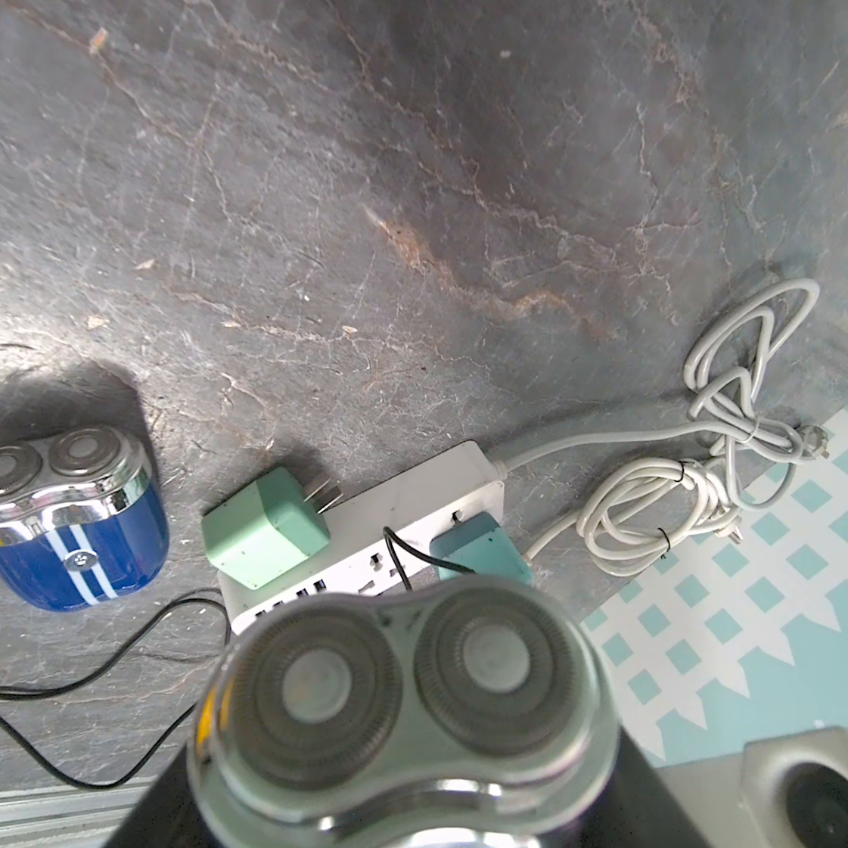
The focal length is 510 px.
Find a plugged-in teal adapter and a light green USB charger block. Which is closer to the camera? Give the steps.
Plugged-in teal adapter: pixel (474, 545), depth: about 27.5 cm
Light green USB charger block: pixel (262, 530), depth: about 22.1 cm
Depths: 22.1 < 27.5
Closer: light green USB charger block
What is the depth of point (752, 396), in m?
0.388
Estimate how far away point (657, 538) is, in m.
0.455
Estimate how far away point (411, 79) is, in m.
0.160
